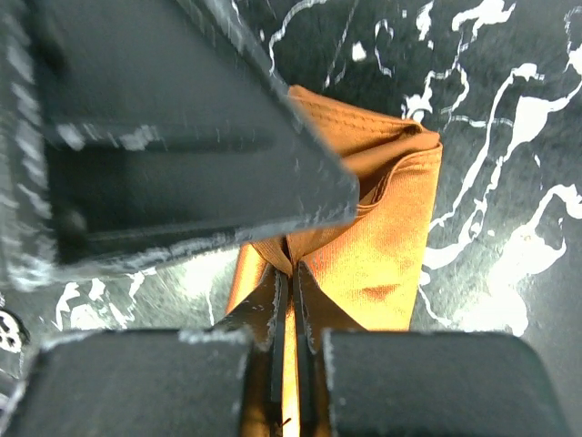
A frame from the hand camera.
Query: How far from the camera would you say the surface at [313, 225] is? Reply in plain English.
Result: Estimated at 10 cm.
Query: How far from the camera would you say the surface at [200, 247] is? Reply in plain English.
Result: Estimated at 7 cm.
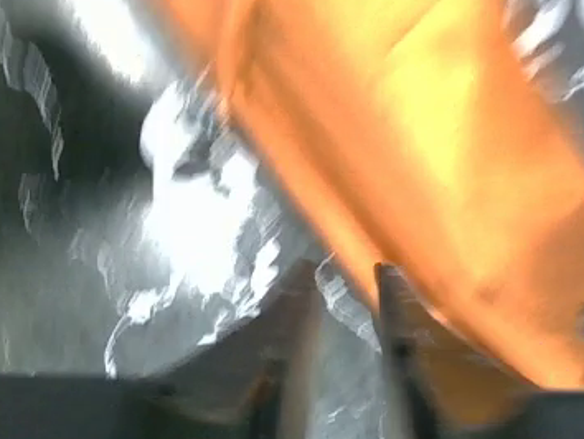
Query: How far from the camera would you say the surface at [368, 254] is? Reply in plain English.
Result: Estimated at 21 cm.
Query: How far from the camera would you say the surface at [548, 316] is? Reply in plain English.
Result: Estimated at 22 cm.
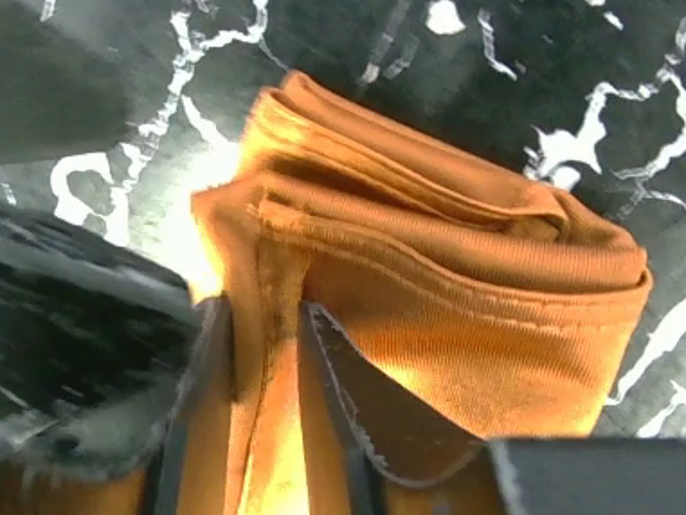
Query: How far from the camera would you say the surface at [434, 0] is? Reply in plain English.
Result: Estimated at 14 cm.
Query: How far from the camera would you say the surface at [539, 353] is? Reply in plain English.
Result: Estimated at 14 cm.
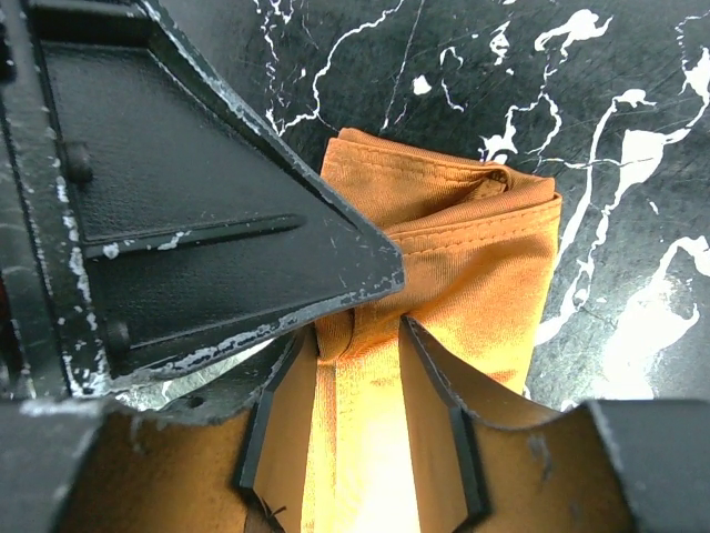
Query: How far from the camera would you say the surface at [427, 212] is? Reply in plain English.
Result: Estimated at 15 cm.
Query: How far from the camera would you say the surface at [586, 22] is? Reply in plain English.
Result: Estimated at 15 cm.
